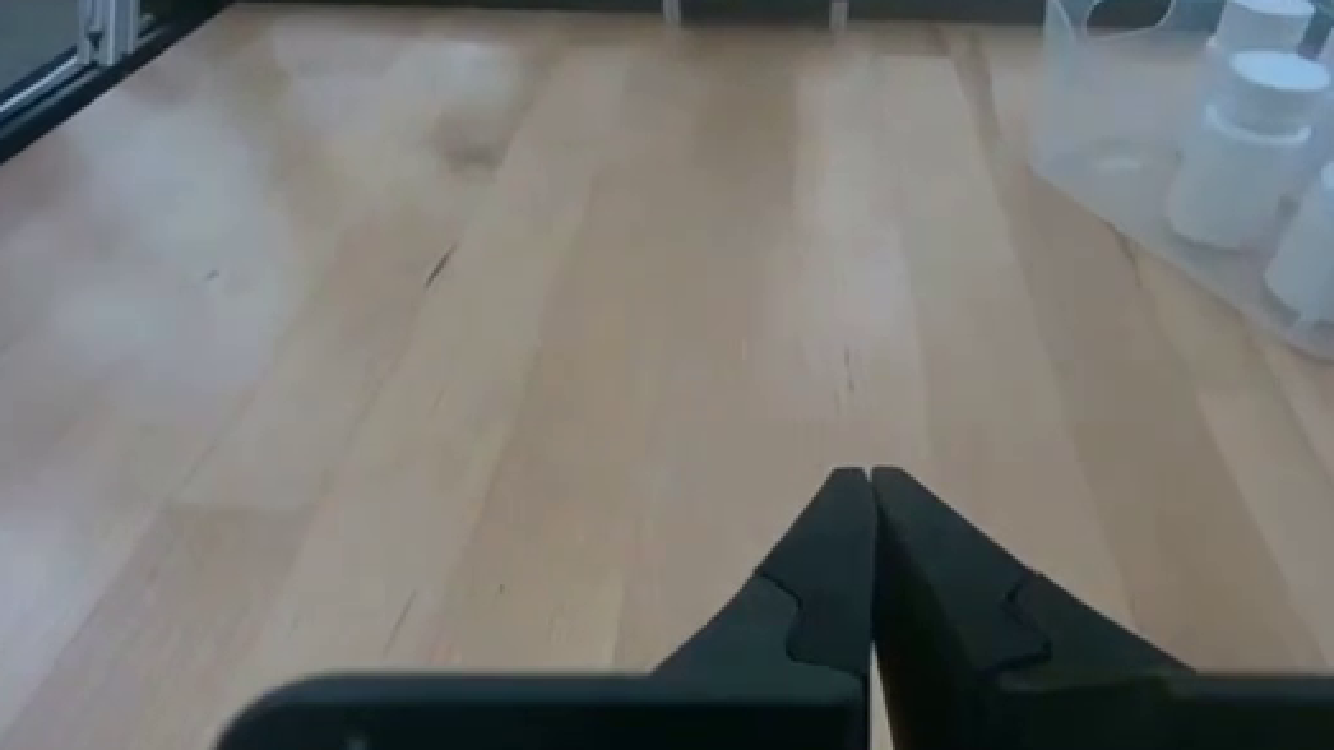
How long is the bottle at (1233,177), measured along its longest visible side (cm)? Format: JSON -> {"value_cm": 7.8}
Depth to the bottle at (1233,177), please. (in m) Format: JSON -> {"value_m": 0.332}
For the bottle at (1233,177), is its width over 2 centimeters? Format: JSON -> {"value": true}
